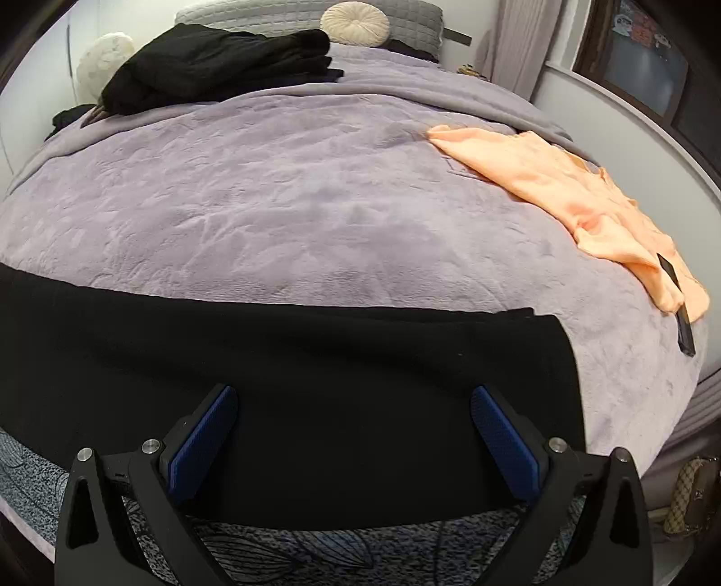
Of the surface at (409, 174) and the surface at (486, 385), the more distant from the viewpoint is the surface at (409, 174).
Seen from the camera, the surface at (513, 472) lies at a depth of 6 centimetres.
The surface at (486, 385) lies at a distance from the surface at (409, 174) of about 18 centimetres.
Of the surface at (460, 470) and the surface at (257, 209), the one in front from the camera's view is the surface at (460, 470).
